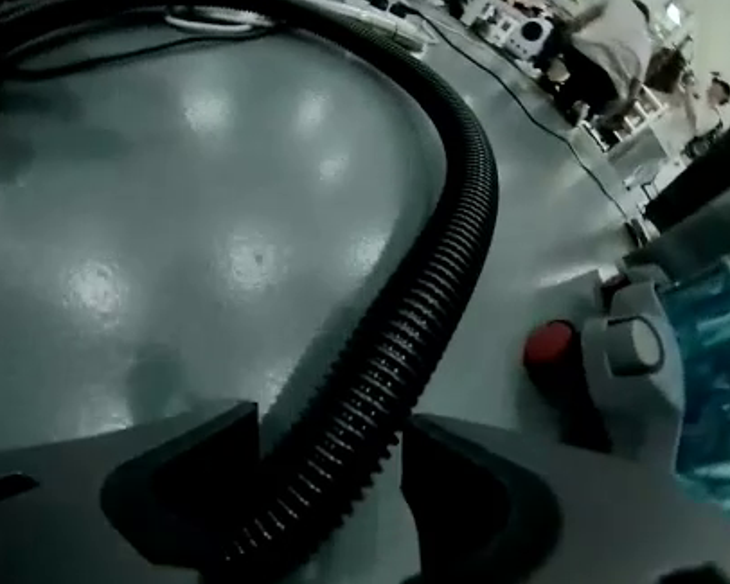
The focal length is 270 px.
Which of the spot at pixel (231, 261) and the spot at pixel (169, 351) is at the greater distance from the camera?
The spot at pixel (231, 261).
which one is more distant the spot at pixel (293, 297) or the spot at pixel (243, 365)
The spot at pixel (293, 297).
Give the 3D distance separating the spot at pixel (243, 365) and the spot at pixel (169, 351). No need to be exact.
About 36 mm.
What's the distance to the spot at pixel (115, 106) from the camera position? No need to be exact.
About 120 mm.
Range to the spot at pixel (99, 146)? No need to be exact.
About 109 mm.
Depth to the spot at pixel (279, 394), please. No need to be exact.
About 125 mm.
